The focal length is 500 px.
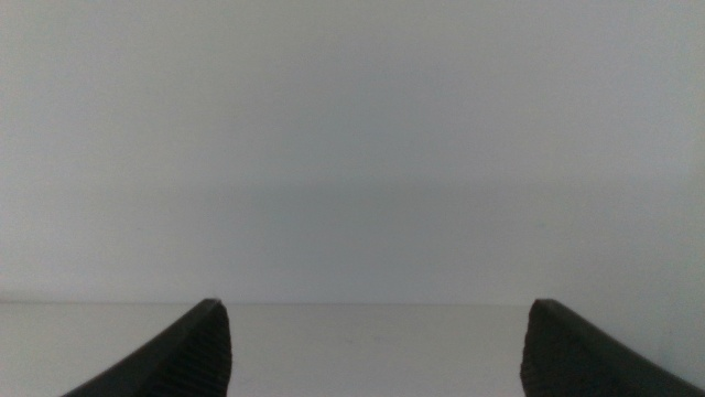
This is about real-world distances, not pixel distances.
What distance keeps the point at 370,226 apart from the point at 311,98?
0.182 metres

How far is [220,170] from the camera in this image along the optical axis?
649 mm

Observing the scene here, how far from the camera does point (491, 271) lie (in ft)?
2.162

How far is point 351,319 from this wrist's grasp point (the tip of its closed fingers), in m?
0.529

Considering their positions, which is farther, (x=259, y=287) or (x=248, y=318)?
(x=259, y=287)

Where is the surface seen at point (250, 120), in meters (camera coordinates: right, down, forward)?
(-0.127, -0.096, 0.622)

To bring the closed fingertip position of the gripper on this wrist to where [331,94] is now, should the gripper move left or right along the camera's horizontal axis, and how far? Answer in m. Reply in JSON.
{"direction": "left", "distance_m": 0.033}

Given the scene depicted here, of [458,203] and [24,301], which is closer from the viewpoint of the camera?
[458,203]

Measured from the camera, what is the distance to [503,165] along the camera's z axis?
615 mm

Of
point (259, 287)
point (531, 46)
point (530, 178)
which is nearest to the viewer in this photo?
point (531, 46)

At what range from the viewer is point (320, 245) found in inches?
26.45

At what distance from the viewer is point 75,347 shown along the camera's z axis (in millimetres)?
578

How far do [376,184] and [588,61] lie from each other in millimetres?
284

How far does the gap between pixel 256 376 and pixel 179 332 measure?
17.98 inches

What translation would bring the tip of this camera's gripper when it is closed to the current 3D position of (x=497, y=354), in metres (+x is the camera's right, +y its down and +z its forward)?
(0.152, 0.141, 0.431)

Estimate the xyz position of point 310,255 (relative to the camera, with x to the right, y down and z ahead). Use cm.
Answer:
(-5.8, 7.8, 67.7)

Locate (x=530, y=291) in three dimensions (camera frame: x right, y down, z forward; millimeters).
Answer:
(235, 124, 661)

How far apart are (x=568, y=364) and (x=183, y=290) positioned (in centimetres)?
67.5

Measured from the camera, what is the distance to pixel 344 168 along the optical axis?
0.633 m

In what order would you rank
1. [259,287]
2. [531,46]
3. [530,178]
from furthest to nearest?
[259,287] > [530,178] > [531,46]

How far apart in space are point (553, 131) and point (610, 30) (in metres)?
0.124

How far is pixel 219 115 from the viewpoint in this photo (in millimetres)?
623

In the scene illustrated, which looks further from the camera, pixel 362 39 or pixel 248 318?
pixel 248 318

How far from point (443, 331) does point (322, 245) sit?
0.192m

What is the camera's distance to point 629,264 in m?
0.642

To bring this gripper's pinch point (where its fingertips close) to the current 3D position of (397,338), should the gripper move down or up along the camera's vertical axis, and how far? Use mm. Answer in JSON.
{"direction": "down", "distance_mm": 133}

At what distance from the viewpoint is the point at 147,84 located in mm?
618
